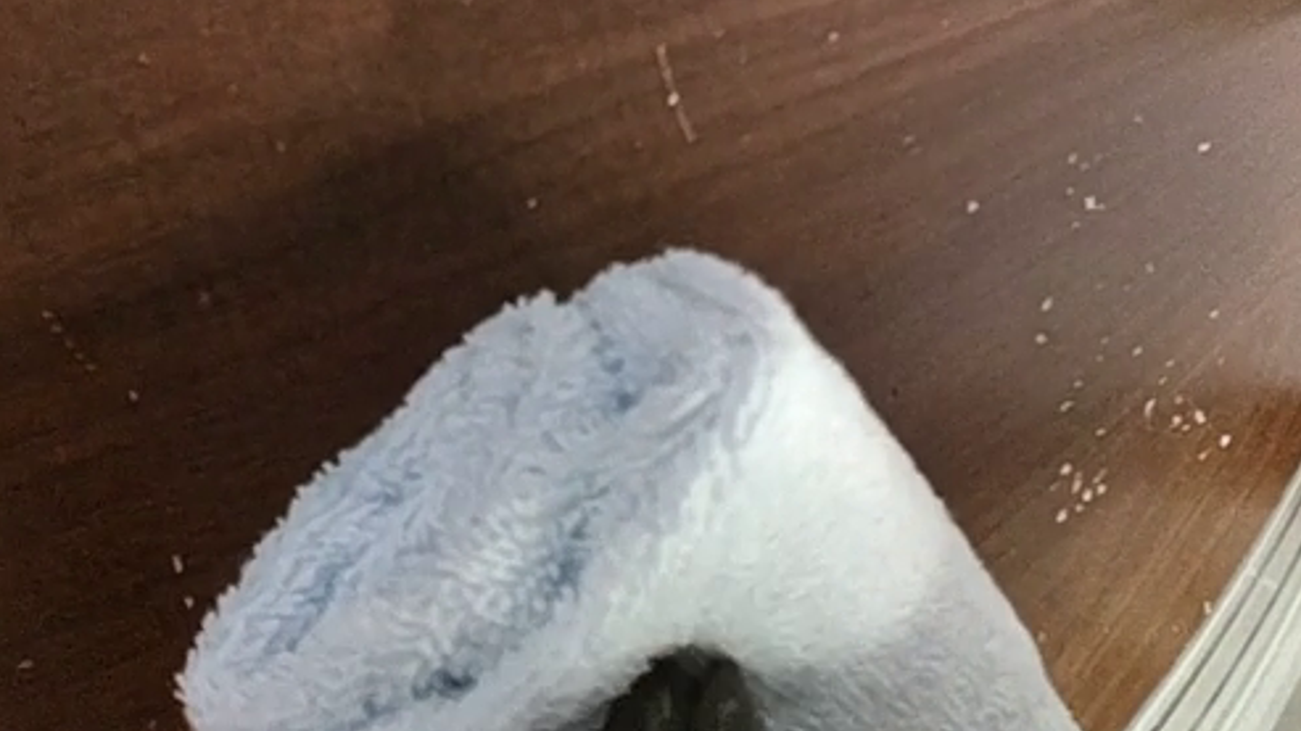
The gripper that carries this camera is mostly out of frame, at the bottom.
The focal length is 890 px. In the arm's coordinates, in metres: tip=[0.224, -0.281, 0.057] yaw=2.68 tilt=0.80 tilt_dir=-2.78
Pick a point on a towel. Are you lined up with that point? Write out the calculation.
Towel: pixel (637, 473)
Going straight down, the gripper lands at: (503, 597)
Offset right in the image ≈ -0.013 m, ignoring height (the point only appears right of the landing spot because of the viewpoint)
Offset up in the image ≈ 0.029 m
Image right, in the arm's axes = (cos(yaw), sin(yaw)) = (cos(2.68), sin(2.68)) = (-0.895, 0.445)
Image up, in the arm's axes = (-sin(yaw), cos(yaw)) = (-0.445, -0.895)
Move = offset right * image right + offset up * image up = -0.013 * (-0.895, 0.445) + 0.029 * (-0.445, -0.895) = (-0.001, -0.032) m
Goal = tip + move = (0.224, -0.281) + (-0.001, -0.032) = (0.223, -0.313) m
Length of the move = sqrt((-0.001)^2 + (-0.032)^2) = 0.032 m
Lined up (within 0.02 m)? 0.032 >= 0.02, so no
